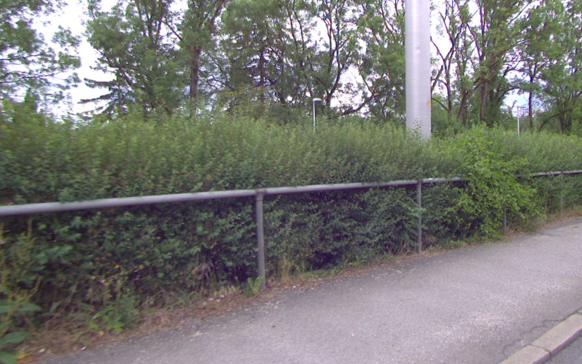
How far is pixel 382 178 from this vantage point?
16.8 ft

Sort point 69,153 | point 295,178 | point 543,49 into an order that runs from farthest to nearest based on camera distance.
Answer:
point 543,49, point 295,178, point 69,153

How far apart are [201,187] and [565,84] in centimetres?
4104

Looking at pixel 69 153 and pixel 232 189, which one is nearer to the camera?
pixel 69 153

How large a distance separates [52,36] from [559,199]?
1344 inches

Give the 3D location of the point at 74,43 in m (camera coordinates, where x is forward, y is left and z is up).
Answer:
(32.12, 15.73, 9.64)

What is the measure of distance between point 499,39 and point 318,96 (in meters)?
19.2

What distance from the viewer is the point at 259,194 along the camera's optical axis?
413cm

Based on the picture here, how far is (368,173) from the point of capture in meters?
5.14

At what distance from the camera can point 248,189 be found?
4.07 meters

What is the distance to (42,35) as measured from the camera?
30.6m

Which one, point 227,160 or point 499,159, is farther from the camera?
point 499,159

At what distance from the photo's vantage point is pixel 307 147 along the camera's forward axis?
17.8ft

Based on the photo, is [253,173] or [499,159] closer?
[253,173]

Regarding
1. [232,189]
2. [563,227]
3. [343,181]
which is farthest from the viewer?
[563,227]

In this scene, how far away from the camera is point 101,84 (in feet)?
168

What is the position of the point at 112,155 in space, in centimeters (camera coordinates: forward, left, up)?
(374, 148, 22)

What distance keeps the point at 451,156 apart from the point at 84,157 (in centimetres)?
485

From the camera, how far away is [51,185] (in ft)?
10.4

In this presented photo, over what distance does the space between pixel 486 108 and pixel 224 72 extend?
28868mm

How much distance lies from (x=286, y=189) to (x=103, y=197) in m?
1.64

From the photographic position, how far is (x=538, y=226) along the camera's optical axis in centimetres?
782

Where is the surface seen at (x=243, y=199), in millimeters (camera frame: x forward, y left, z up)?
(4262, 450, -154)
